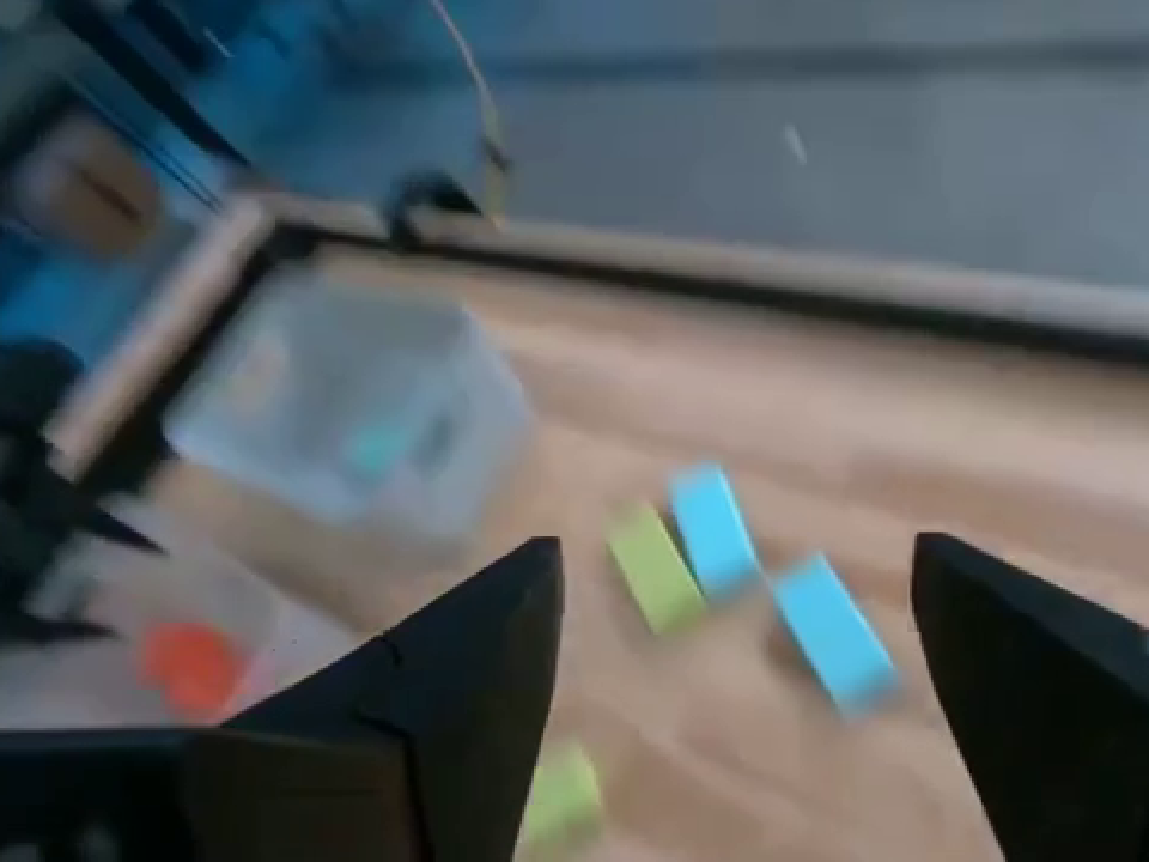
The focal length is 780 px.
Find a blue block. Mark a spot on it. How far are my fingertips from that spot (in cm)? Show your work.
Where the fingertips would meet: pixel (749, 565), depth ≈ 10.9 cm
Blue block: pixel (819, 611), depth ≈ 34.5 cm
Ahead = object depth - fingertip depth = 34.5 - 10.9 = 23.6 cm
Right of the fingertips ≈ 5.4 cm
Down from the fingertips ≈ 6.1 cm
Straight-line distance = sqrt(ahead^2 + right^2 + down^2) = sqrt(23.6^2 + 5.4^2 + 6.1^2) = 25.0 cm
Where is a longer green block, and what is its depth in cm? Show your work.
Location: (649, 561)
Opposite edges: (628, 518), (681, 623)
Size in the image = sqrt((681 - 628)^2 + (623 - 518)^2) = 118 px
Actual size ≈ 6.2 cm
Distance from the camera = focal length * actual size / size in the image = 780 * 6.2 / 118 = 41.0 cm
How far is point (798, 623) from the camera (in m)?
0.346
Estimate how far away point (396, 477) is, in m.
0.404
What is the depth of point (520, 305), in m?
0.549
